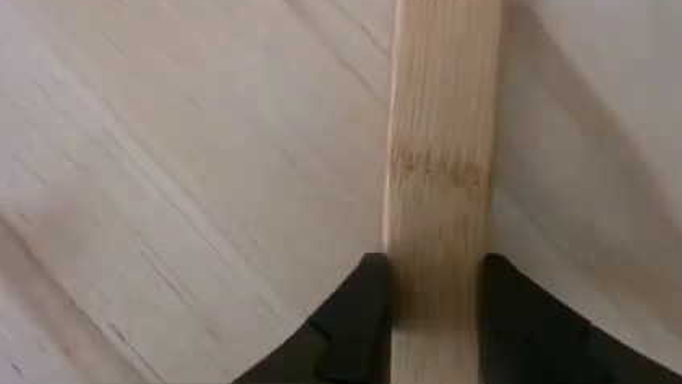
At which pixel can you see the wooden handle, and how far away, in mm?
(439, 146), 98 mm

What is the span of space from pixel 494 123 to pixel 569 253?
0.029 m

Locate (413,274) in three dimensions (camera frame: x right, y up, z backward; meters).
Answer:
(0.014, -0.016, -0.099)

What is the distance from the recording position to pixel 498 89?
9.8 centimetres

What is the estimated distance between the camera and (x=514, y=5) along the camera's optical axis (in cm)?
9.9

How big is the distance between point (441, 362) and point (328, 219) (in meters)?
0.035

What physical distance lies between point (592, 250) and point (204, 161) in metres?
0.078

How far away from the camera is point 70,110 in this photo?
110 millimetres

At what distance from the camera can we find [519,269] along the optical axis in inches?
3.92

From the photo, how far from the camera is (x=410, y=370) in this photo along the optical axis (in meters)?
0.100

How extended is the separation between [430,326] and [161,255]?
2.17 inches

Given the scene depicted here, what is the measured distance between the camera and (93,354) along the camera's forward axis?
4.33 inches

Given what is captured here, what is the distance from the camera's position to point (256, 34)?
0.347 feet

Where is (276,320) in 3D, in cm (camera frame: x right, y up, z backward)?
(-1.3, -2.5, -10.5)

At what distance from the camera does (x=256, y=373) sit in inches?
2.49
